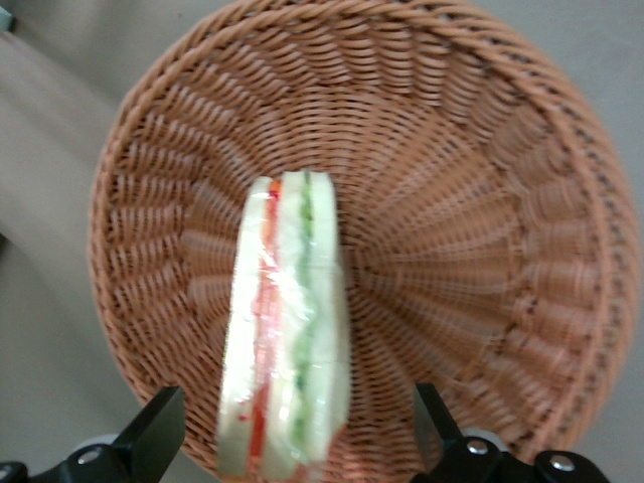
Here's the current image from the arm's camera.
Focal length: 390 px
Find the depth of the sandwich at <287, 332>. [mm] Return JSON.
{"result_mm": 171}
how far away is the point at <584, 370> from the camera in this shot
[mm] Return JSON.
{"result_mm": 187}
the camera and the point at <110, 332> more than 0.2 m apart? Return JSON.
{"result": true}
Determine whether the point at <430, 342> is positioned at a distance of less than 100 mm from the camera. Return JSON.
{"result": false}
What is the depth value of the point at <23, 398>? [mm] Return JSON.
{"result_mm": 356}
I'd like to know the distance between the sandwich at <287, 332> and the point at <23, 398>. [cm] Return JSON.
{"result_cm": 33.4}
